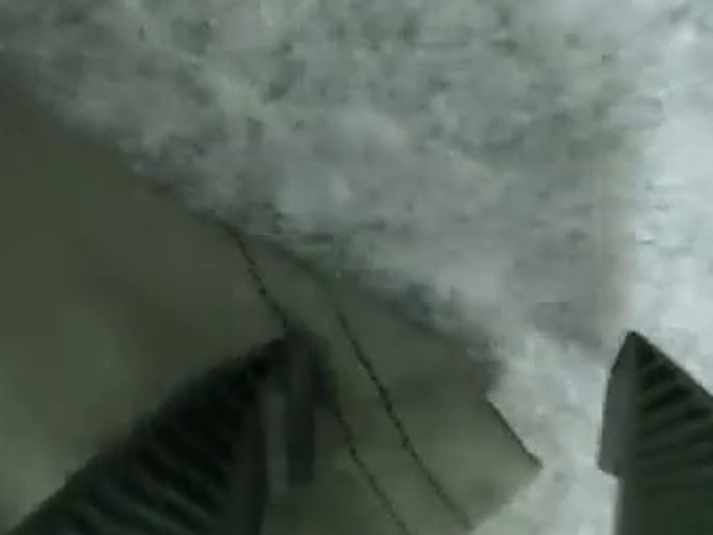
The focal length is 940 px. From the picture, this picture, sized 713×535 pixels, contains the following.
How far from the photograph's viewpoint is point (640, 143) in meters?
0.120

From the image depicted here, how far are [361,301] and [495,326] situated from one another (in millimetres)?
19

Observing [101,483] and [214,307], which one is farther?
[214,307]

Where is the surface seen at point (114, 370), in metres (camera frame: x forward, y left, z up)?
(0.125, 0.032, -0.013)

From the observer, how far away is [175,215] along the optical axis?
0.396 feet

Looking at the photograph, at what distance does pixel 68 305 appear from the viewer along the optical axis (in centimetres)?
12.3

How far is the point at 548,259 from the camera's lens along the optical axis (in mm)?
126

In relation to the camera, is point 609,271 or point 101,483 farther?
point 609,271

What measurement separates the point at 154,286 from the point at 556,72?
58 mm

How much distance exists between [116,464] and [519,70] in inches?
2.61

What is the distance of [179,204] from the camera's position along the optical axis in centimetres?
12.2

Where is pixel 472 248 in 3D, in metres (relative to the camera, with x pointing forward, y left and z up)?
(0.126, -0.015, 0.003)

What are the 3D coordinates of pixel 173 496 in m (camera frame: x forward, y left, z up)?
(0.101, 0.019, -0.024)

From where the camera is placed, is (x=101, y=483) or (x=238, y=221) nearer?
(x=101, y=483)

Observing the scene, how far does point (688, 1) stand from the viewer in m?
0.113

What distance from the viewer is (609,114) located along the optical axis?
0.388 ft

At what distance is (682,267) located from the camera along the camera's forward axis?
12.6 cm

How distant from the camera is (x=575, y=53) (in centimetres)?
11.6

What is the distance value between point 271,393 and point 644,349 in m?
0.049

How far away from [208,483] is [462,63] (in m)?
0.058

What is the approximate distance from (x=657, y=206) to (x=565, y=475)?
0.137 ft
